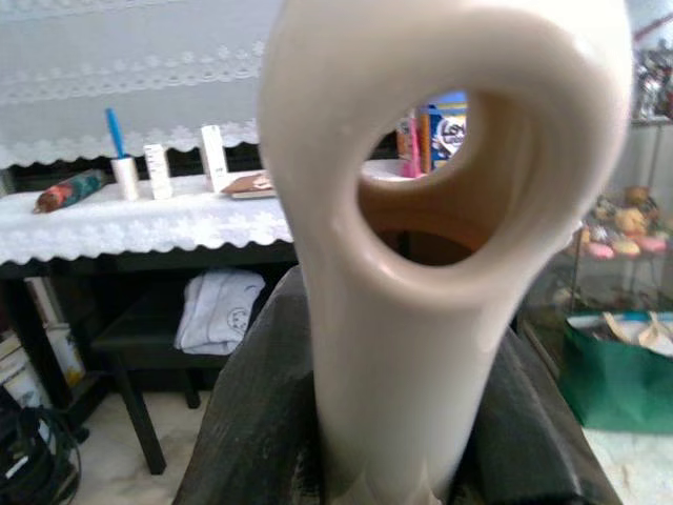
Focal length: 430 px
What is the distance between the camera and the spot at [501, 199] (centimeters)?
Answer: 6.5
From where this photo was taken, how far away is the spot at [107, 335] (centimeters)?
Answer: 96.8
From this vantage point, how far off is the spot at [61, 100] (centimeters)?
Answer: 107.0
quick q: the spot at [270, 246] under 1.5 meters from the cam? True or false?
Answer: True
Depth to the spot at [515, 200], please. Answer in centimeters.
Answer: 6.1
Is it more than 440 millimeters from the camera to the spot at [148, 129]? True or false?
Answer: True
